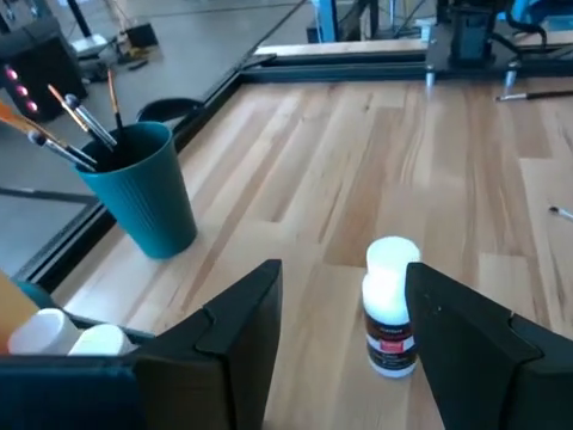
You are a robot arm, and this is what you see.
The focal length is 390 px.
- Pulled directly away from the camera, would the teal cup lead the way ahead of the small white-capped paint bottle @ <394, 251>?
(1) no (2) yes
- 2
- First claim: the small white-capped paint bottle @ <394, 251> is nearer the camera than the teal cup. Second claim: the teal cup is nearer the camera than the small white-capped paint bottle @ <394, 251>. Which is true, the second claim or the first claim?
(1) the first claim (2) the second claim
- 1
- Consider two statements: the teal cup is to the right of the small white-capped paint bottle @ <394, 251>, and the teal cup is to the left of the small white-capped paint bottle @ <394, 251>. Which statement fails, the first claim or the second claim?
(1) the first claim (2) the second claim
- 1
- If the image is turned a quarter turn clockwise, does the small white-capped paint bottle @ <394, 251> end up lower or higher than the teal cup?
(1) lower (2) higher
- 1
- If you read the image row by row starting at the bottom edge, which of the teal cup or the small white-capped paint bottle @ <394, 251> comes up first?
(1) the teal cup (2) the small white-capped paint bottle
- 2
